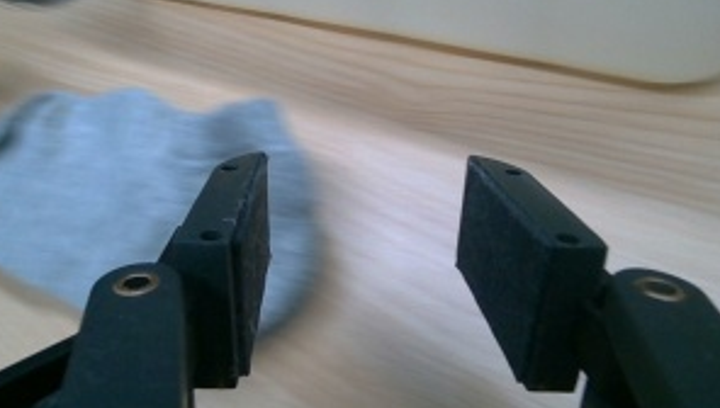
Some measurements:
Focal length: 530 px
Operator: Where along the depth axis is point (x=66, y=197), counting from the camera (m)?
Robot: Roughly 0.183 m from the viewpoint.
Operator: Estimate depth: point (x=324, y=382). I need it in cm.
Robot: I'd say 13.4 cm.
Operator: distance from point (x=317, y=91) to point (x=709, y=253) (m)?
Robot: I'd say 0.131 m.
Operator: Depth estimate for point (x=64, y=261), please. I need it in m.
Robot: Estimated at 0.168 m.
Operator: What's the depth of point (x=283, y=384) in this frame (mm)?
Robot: Estimated at 135 mm.
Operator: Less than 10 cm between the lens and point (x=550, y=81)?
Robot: No.
